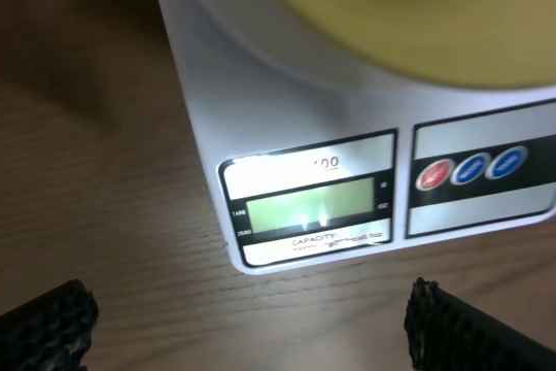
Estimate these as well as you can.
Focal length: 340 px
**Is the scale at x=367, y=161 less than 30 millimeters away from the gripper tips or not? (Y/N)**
N

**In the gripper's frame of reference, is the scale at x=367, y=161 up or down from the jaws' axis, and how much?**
up: 24 millimeters

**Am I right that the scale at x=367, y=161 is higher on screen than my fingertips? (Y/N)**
Y

